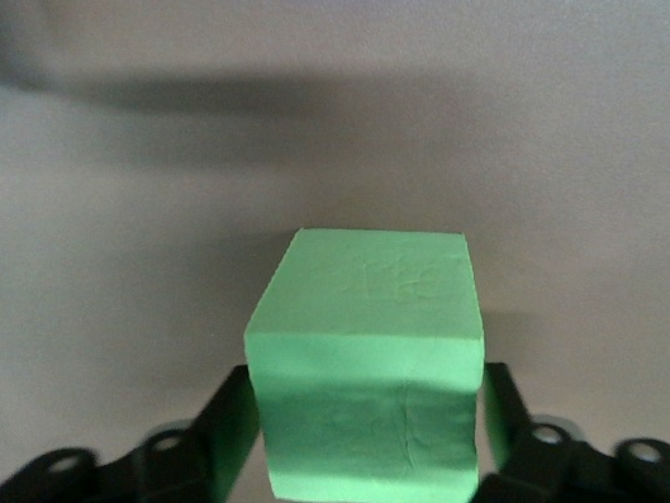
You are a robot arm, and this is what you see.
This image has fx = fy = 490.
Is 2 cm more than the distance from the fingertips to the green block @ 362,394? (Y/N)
N
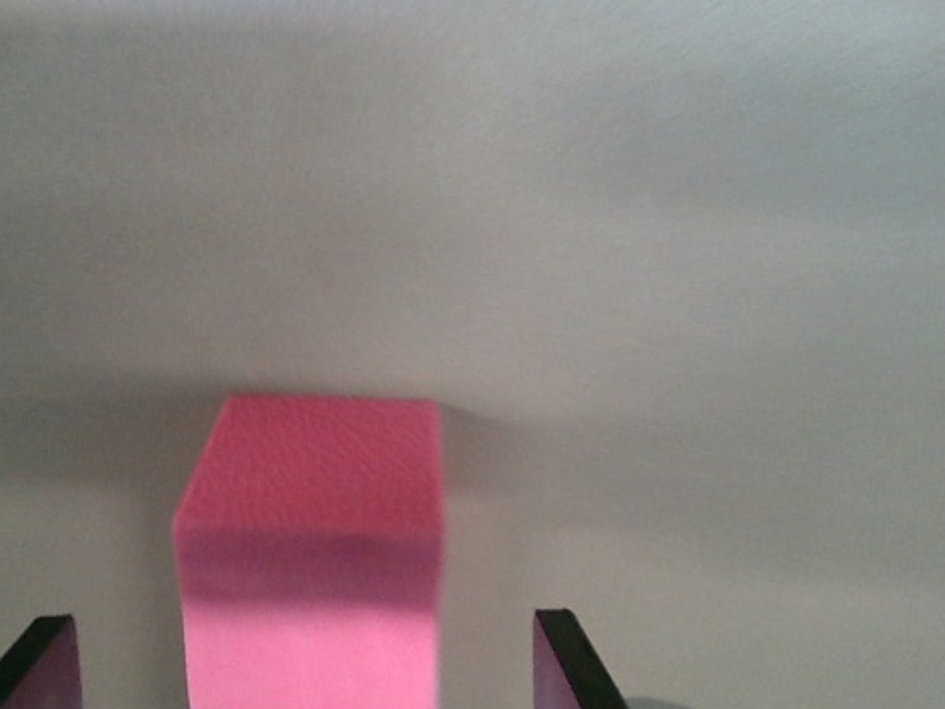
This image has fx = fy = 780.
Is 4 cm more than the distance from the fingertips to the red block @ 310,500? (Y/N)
Y
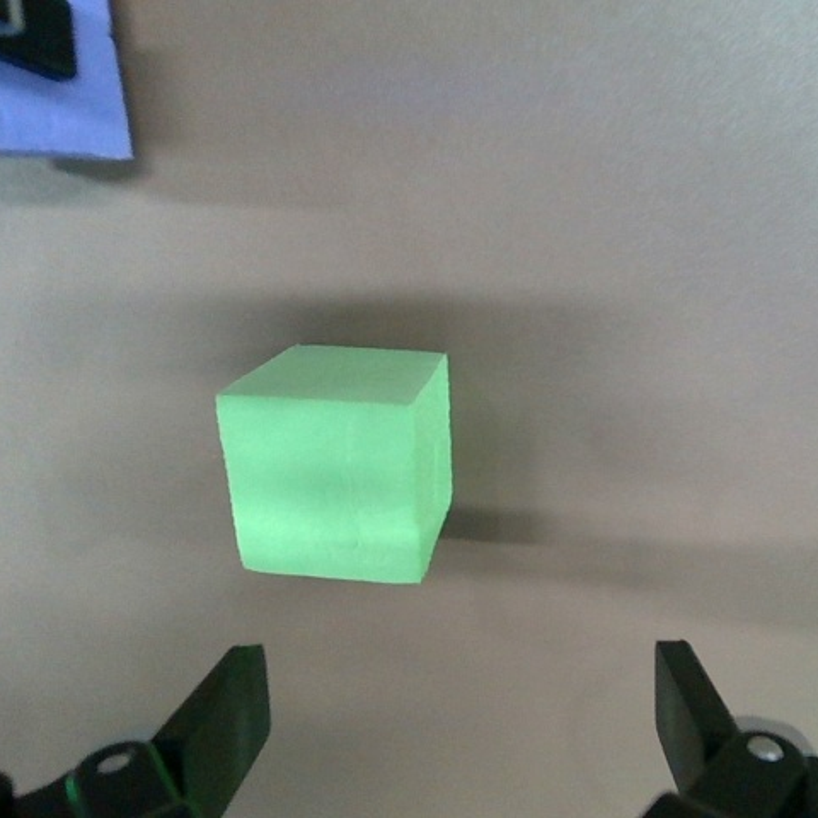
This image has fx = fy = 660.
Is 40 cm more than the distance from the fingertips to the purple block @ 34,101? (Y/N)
Y
